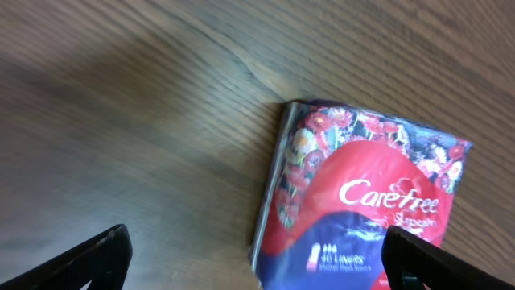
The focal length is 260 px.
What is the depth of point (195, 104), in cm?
17.1
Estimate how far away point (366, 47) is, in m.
0.199
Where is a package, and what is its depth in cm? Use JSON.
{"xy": [367, 169], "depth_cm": 14.9}
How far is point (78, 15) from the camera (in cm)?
14.4
